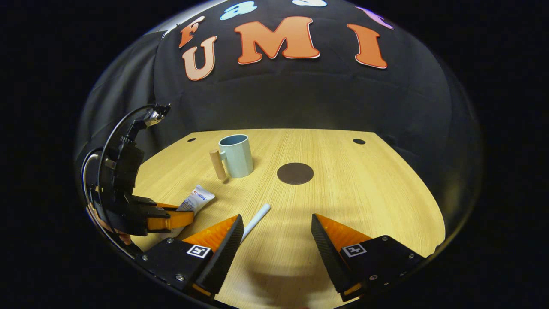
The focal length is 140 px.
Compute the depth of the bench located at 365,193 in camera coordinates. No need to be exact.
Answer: The bench located at 365,193 sits 24 cm from the camera.
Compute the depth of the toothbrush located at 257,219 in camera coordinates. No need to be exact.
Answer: The toothbrush located at 257,219 sits 22 cm from the camera.
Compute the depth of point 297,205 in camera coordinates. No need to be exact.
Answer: Point 297,205 sits 25 cm from the camera.
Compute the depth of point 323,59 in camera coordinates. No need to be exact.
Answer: Point 323,59 sits 39 cm from the camera.
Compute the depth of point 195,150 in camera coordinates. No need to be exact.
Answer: Point 195,150 sits 53 cm from the camera.
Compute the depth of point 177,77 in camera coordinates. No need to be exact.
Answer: Point 177,77 sits 57 cm from the camera.
